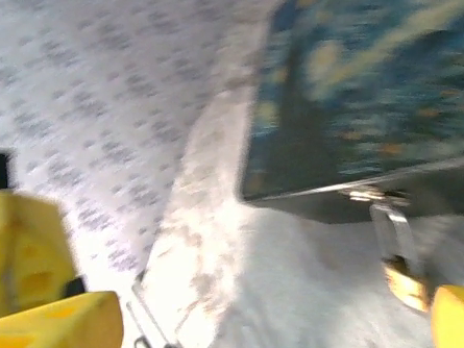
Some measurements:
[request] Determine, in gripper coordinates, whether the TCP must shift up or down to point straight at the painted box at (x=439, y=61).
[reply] up
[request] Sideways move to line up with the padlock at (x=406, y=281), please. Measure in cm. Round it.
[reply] right 8
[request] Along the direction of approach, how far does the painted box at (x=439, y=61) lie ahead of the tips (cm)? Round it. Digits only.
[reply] 12
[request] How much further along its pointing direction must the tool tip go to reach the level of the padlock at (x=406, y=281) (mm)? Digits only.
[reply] 115
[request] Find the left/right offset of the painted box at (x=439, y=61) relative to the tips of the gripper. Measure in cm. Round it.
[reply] right 8
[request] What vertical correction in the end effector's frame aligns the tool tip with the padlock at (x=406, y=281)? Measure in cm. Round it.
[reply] down 10
